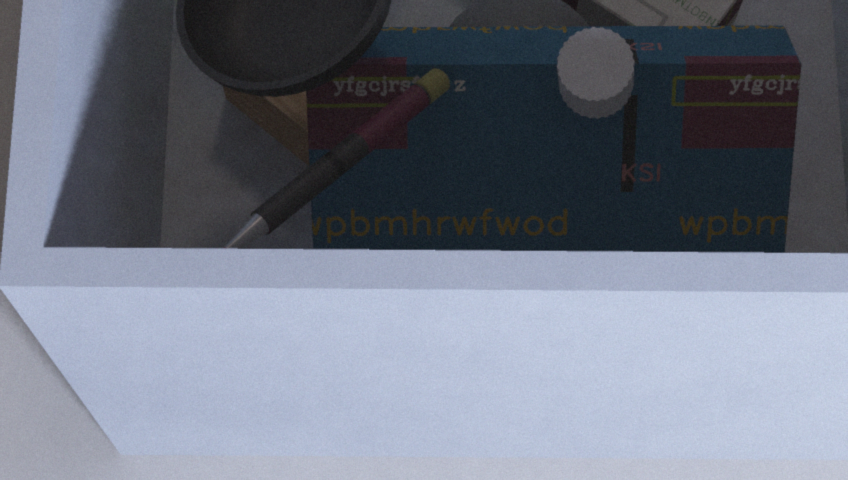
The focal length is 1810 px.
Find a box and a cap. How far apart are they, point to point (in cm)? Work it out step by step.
Box: at (557, 161), depth ≈ 65.7 cm
Cap: at (595, 72), depth ≈ 61.6 cm
Gap in the image plane ≈ 3.0 cm
Depth gap = 65.7 − 61.6 = 4.1 cm
Total distance = √(gap in the image plane² + depth gap²) = √(3.0² + 4.1²) = 5.1 cm
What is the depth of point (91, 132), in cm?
57.3
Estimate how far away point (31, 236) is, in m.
0.501
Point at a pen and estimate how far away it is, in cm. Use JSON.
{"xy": [341, 158], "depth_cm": 61.0}
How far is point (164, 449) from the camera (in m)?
0.695
